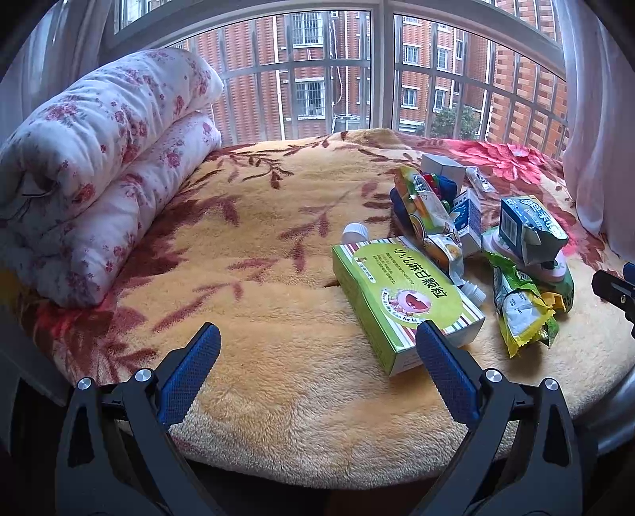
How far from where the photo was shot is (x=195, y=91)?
38.9cm

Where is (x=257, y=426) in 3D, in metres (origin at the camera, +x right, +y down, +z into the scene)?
(-0.044, 0.118, 0.138)

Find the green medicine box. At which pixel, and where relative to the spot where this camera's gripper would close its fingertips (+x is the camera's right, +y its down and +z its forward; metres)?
(401, 302), offset (0.063, -0.001, 0.048)

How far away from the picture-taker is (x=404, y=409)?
0.471ft

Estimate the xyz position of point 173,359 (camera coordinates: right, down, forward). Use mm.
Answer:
(-57, 39, 77)

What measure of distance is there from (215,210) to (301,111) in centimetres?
51.7

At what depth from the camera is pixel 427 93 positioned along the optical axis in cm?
58.7

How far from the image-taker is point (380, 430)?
5.38 inches

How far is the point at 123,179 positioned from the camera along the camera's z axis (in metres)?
0.270

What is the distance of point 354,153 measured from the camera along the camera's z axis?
1.651 feet

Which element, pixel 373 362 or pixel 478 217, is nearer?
pixel 373 362

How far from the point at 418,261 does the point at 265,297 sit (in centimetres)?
15.1

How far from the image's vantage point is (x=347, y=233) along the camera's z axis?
28.0 centimetres

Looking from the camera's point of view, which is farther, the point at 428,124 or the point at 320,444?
the point at 428,124

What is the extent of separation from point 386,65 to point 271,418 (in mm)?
714

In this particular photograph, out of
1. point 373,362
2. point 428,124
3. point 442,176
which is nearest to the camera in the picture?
point 373,362

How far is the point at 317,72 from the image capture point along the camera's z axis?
583 mm

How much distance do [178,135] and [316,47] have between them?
1.589 feet
